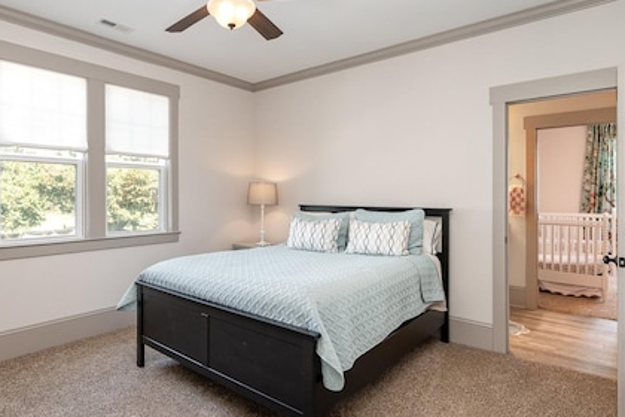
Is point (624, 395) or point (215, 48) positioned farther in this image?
point (215, 48)

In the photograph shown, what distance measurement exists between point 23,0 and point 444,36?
11.4ft

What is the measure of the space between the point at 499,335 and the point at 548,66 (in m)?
2.19

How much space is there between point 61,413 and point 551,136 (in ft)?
25.6

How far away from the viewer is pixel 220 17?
2057 mm

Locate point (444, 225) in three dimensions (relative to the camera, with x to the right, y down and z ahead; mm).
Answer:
(1133, 144, 3739)

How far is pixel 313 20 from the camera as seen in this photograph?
3.28m

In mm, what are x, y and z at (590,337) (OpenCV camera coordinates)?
(2465, 1157, 4034)

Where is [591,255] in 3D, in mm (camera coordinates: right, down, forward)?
(3372, 563, 5457)

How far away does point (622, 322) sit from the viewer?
2.37m

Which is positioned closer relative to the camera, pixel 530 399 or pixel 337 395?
pixel 337 395

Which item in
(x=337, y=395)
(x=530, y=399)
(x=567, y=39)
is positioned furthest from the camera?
(x=567, y=39)

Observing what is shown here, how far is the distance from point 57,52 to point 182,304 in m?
2.45

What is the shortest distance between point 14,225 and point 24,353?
1045mm

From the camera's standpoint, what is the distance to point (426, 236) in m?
3.70

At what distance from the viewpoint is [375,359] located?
2587 mm

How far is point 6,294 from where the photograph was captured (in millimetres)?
2879

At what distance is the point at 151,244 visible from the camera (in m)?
3.97

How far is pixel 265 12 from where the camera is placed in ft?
10.2

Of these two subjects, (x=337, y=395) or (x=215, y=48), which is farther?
(x=215, y=48)

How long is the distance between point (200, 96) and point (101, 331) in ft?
8.85

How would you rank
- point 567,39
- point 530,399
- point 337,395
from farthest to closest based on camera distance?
point 567,39 → point 530,399 → point 337,395

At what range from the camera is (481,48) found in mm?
3596
